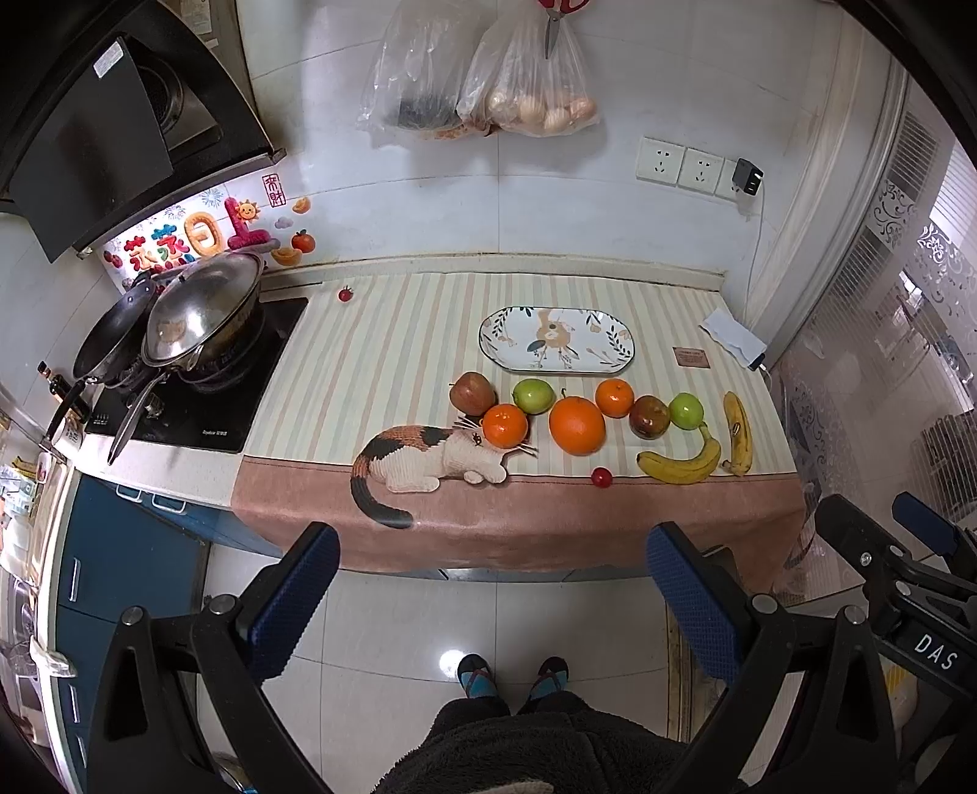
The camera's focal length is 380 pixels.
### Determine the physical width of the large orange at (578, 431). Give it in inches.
3.1 inches

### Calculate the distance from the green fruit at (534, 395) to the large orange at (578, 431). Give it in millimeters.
91 millimeters

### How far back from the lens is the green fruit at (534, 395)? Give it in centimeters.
55.7 centimeters

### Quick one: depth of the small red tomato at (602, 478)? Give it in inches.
20.0 inches

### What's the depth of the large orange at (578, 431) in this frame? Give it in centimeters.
50.7 centimeters

